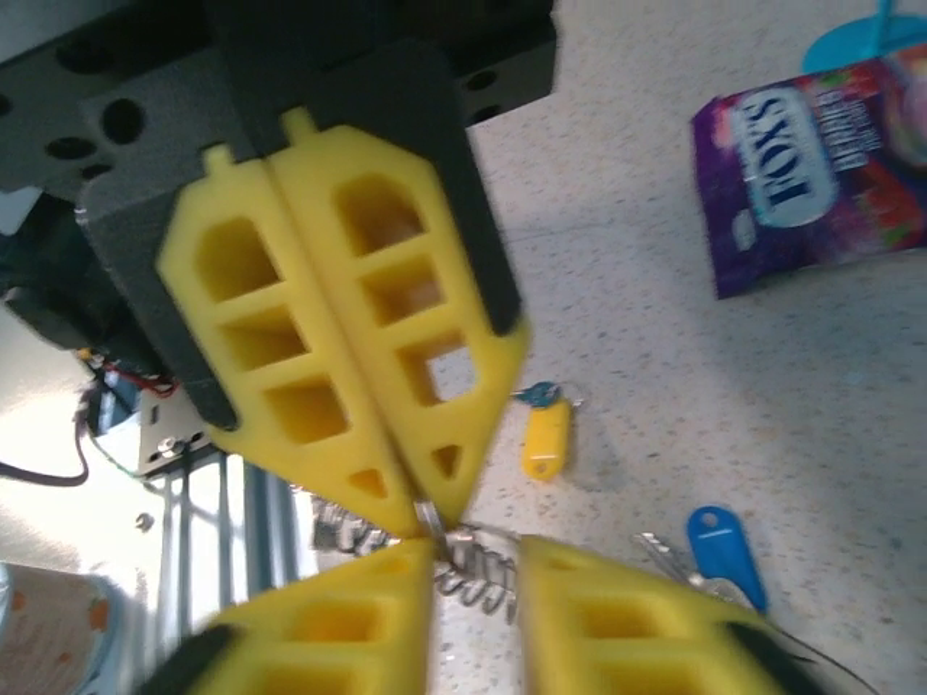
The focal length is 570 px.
Gripper's trailing side when heading for the purple sweet packet seen at (811, 174), camera view: left or right?
left
Printed on a clear overhead transparency and flipped over, which side of the yellow-headed key seen at (546, 439) would the blue-headed key seen at (717, 543) show up on, left or right?
left
Cutting the photo along a vertical line between the blue-headed key seen at (717, 543) and the yellow-headed key seen at (546, 439), which half, right or left, would the yellow-headed key seen at (546, 439) end up in?
left
Counting pixel rows from the top of the image, which of the purple sweet packet seen at (811, 174) or the yellow-headed key seen at (546, 439) has the lower row index?
the purple sweet packet
Suppose the picture is rotated 180 degrees. Which side of the gripper would the purple sweet packet seen at (811, 174) then be on, left or right?
left
